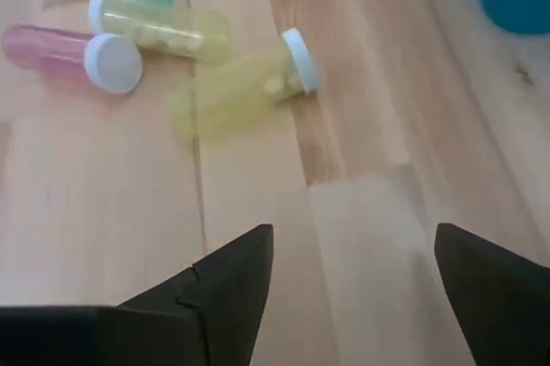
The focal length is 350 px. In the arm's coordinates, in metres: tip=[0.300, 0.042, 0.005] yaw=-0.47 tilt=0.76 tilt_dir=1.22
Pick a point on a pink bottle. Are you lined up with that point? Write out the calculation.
Pink bottle: at (72, 53)
Where the gripper would land, going straight down: (357, 250)
Gap right in the picture: about -0.128 m
Gap up in the picture: about 0.090 m
Picture right, in the arm's axes = (cos(yaw), sin(yaw)) = (cos(-0.47), sin(-0.47)) = (0.892, -0.453)
Picture up, in the arm's axes = (-sin(yaw), cos(yaw)) = (0.453, 0.892)
Move = gap right * picture right + gap up * picture up = -0.128 * (0.892, -0.453) + 0.090 * (0.453, 0.892) = (-0.073, 0.138) m
Target = tip + move = (0.300, 0.042) + (-0.073, 0.138) = (0.227, 0.180) m
Distance to move = sqrt((-0.073)^2 + 0.138^2) = 0.156 m
Lined up (within 0.02 m)? 0.156 >= 0.02, so no
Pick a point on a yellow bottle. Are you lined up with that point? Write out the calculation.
Yellow bottle: at (246, 86)
Where the gripper would land, going straight down: (357, 250)
Gap right in the picture: about -0.049 m
Gap up in the picture: about 0.078 m
Picture right, in the arm's axes = (cos(yaw), sin(yaw)) = (cos(-0.47), sin(-0.47)) = (0.892, -0.453)
Picture up, in the arm's axes = (-sin(yaw), cos(yaw)) = (0.453, 0.892)
Move = gap right * picture right + gap up * picture up = -0.049 * (0.892, -0.453) + 0.078 * (0.453, 0.892) = (-0.008, 0.092) m
Target = tip + move = (0.300, 0.042) + (-0.008, 0.092) = (0.292, 0.134) m
Distance to move = sqrt((-0.008)^2 + 0.092^2) = 0.092 m
Lined up (within 0.02 m)? 0.092 >= 0.02, so no
